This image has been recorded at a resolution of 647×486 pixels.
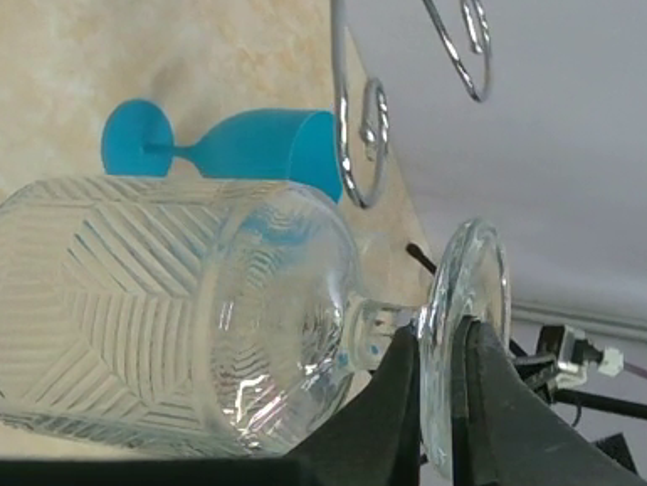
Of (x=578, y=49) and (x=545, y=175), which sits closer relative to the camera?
(x=578, y=49)

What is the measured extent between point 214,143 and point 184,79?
0.130 metres

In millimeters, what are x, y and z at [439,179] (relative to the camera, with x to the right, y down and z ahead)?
(165, -90, 1015)

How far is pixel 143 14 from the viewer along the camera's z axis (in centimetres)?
59.4

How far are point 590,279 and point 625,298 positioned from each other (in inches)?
2.53

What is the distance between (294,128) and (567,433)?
436 millimetres

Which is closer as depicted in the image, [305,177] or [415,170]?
[305,177]

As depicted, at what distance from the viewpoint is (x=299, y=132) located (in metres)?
0.513

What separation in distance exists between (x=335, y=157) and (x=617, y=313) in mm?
725

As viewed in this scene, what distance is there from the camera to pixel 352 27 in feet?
2.813

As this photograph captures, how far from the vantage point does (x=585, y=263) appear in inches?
40.44

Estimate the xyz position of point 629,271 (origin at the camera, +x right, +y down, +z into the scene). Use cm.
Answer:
(44.5, 4.2, 100.3)

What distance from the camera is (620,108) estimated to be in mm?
779

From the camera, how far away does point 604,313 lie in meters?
1.109

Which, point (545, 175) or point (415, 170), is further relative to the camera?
point (415, 170)

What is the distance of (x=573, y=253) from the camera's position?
1025mm

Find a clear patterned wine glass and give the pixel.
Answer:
(145, 318)

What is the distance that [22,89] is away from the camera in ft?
1.695
